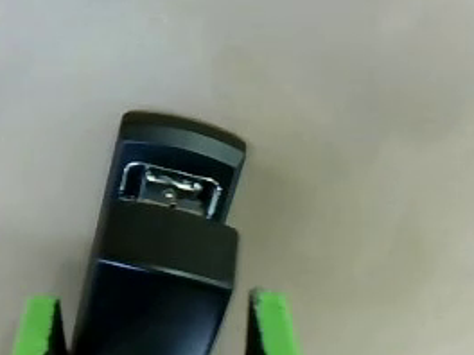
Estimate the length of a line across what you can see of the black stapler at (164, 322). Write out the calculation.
Real span ~ 2.7 cm
Edge pixels: (84, 298), (216, 338)
Apparent span = sqrt((216 - 84)**2 + (338 - 298)**2) = 138 px
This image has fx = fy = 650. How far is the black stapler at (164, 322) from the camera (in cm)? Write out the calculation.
Depth = focal length * real span / apparent span = 650 * 2.7 / 138 = 12.7 cm
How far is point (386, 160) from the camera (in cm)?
16.5
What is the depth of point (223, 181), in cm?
16.2
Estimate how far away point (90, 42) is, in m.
0.163
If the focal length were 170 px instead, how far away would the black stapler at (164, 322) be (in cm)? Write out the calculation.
Depth = focal length * real span / apparent span = 170 * 2.7 / 138 = 3.3 cm
